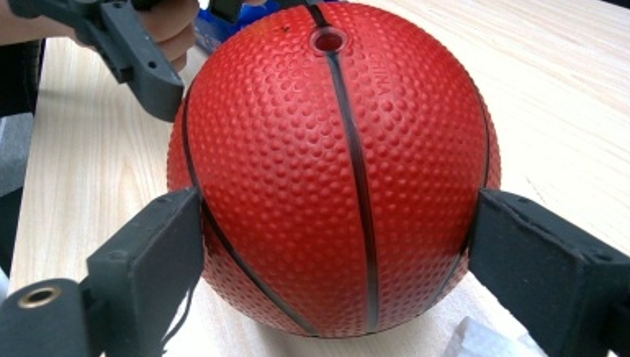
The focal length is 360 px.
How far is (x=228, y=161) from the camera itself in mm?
85

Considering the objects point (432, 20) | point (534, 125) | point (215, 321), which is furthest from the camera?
point (432, 20)

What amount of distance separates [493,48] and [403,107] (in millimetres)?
327

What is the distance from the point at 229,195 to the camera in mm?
85

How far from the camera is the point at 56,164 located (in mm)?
250

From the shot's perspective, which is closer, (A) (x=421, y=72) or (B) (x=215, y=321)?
(A) (x=421, y=72)

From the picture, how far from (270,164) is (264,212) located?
0.44 inches

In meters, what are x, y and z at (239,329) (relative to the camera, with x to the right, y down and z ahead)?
(-0.035, 0.071, 0.164)

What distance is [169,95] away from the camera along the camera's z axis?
0.383 feet

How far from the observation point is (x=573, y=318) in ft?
0.212

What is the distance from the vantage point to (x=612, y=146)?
0.806 ft

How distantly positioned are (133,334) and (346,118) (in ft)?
0.195

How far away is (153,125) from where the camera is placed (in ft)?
0.921

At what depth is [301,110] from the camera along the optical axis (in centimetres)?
8.1

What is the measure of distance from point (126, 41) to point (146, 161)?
15.1 centimetres

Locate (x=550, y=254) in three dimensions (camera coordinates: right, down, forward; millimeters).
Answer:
(45, 15, 69)

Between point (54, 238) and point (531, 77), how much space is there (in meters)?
0.377

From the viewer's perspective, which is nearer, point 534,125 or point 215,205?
point 215,205

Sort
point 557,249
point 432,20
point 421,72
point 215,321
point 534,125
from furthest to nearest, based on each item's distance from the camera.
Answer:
point 432,20 > point 534,125 > point 215,321 > point 421,72 > point 557,249

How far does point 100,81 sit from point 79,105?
0.137ft

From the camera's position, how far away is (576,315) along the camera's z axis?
6.4 cm

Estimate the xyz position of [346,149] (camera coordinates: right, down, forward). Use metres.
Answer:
(0.007, -0.006, 0.079)

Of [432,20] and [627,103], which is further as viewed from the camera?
[432,20]
